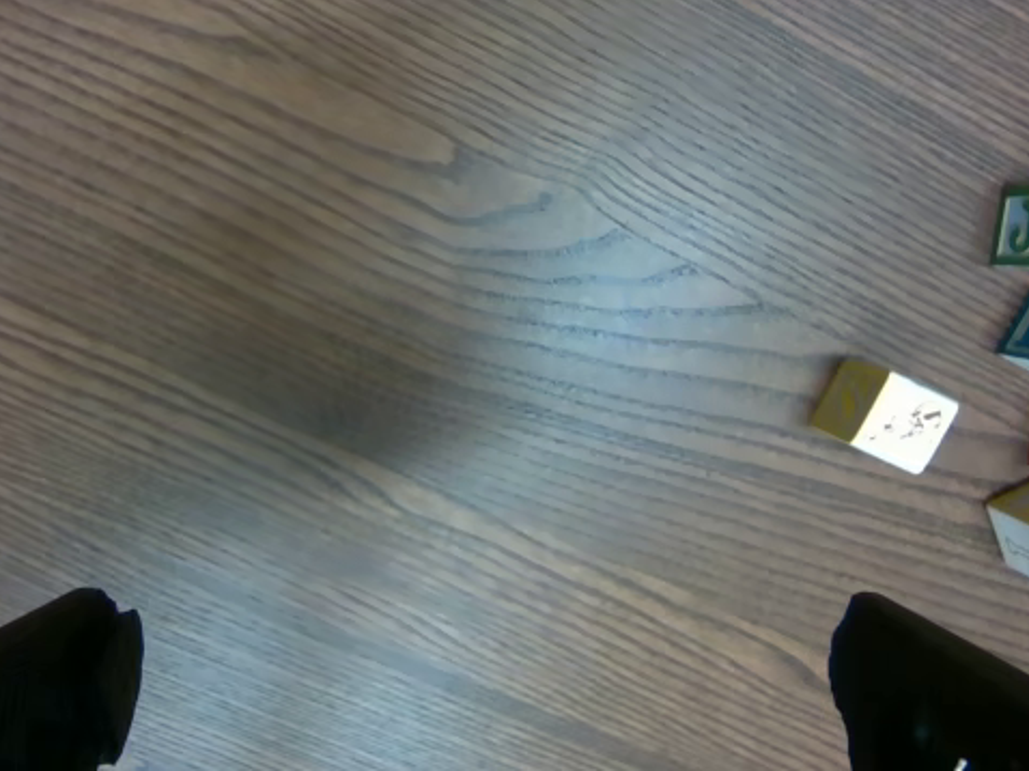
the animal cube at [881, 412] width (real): 2.9 cm
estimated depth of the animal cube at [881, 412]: 25.1 cm
